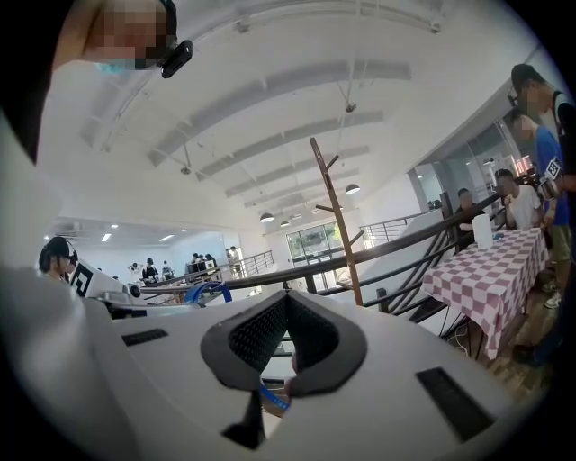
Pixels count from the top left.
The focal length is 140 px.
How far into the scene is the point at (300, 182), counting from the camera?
It's roughly 5.37 meters from the lens.
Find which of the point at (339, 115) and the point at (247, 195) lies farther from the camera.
The point at (247, 195) is more distant.
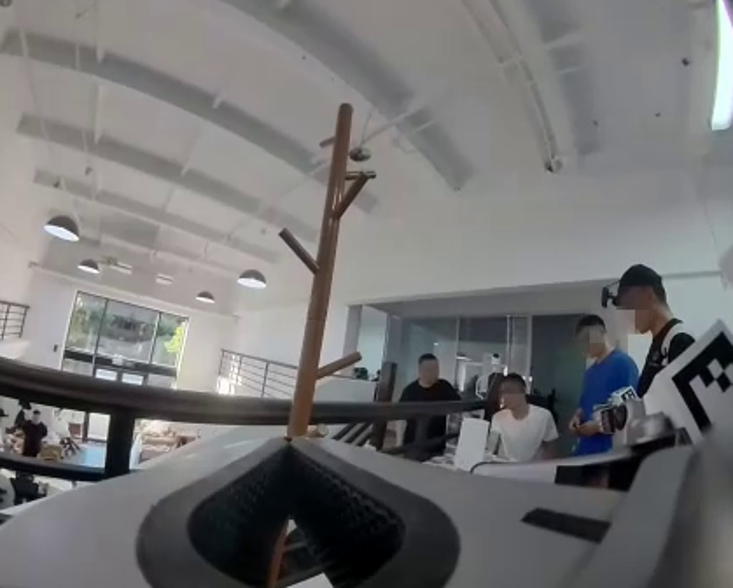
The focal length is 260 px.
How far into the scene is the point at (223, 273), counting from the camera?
It's roughly 5.79 meters from the lens.
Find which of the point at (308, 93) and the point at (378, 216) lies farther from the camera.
The point at (378, 216) is more distant.
